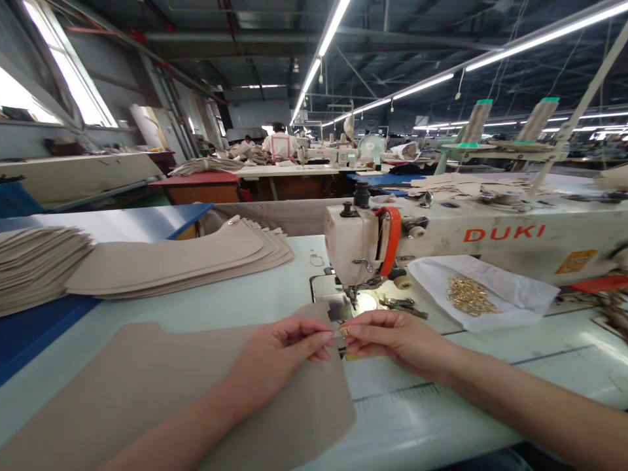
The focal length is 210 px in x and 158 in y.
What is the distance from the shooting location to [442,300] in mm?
333

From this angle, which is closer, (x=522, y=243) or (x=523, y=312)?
(x=522, y=243)

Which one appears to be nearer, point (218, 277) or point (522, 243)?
point (522, 243)

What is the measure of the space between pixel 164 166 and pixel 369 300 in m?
4.799

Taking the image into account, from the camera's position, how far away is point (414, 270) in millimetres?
413

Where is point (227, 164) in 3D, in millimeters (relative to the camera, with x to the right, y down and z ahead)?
(-858, -959, 2242)

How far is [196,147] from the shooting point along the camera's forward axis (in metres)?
6.372

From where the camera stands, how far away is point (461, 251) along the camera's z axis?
0.762 feet

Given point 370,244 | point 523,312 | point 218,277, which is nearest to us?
point 370,244

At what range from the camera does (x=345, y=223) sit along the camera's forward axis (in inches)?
8.26

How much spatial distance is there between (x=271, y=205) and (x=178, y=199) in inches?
43.44

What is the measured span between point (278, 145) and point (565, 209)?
3094 mm

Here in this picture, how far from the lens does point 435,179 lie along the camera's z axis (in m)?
1.160

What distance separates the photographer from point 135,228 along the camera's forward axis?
4.015 meters

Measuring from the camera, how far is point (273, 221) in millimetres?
1113

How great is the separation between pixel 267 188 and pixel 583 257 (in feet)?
7.267

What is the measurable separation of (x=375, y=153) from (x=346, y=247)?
2635 mm

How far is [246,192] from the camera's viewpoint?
1776 millimetres

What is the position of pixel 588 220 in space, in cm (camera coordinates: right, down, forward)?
(33.8, -2.4, 21.6)

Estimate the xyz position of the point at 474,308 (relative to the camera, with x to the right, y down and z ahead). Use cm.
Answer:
(25.6, 15.5, 30.8)

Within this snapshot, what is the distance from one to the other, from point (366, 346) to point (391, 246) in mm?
167

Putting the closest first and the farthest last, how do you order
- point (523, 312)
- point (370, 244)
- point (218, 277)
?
1. point (370, 244)
2. point (523, 312)
3. point (218, 277)
